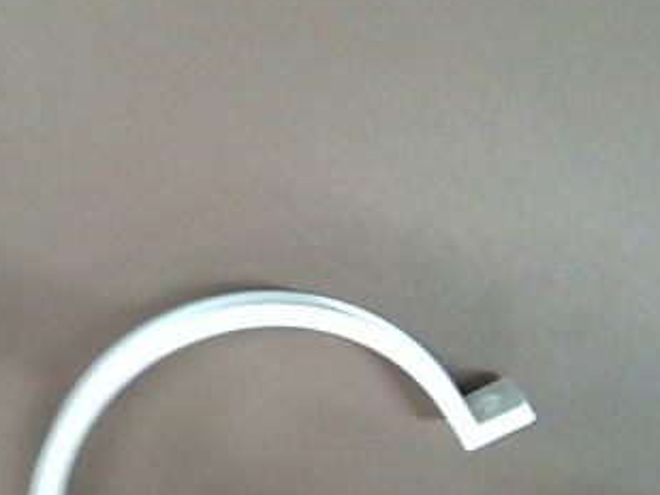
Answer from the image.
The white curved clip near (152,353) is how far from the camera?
25.8 centimetres
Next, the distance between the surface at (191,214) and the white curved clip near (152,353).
5.0 centimetres
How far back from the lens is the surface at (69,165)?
26.8 centimetres
